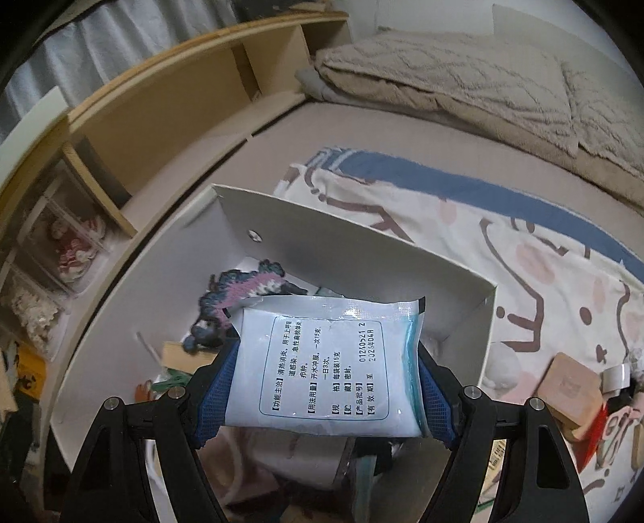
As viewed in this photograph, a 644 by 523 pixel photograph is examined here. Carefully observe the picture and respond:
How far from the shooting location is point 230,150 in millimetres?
486

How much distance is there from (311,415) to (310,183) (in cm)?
31.2

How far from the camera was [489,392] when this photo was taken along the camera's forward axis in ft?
0.49

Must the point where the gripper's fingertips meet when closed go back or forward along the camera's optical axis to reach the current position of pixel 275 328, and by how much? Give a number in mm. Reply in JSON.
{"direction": "back", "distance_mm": 22}

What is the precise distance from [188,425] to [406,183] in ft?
1.17

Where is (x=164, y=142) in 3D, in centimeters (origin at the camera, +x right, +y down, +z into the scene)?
(-44.9, -37.9, 51.5)

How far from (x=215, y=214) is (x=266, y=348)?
0.18 meters

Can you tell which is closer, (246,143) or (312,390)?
(312,390)

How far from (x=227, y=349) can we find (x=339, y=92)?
686 millimetres

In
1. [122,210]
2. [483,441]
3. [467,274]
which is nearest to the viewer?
[483,441]

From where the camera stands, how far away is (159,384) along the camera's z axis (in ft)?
0.56

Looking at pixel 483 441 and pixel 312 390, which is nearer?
pixel 483 441

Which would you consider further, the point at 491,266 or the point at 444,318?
the point at 491,266

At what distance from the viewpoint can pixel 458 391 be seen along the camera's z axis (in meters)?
0.07

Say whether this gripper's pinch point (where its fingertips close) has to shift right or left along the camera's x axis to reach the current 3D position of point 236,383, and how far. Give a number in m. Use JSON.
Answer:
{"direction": "left", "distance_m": 0.037}

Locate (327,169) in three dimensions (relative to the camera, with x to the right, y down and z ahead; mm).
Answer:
(4, -173, 374)

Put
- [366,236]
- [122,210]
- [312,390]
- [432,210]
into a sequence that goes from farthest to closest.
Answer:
[122,210]
[432,210]
[366,236]
[312,390]

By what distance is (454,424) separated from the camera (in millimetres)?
60

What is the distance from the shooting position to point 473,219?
27.2 cm

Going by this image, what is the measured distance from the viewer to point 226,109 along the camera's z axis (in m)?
0.64

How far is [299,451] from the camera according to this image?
128mm

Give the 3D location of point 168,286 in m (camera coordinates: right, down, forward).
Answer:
(-0.151, 0.009, 0.206)

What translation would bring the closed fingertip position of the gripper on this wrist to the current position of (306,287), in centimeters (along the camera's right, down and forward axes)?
(-2.0, -2.5, 13.4)

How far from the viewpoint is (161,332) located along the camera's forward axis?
0.21 m

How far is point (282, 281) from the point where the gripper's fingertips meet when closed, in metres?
0.09

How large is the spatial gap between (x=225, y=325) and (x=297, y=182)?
23.1cm

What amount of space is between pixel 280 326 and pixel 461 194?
0.32 meters
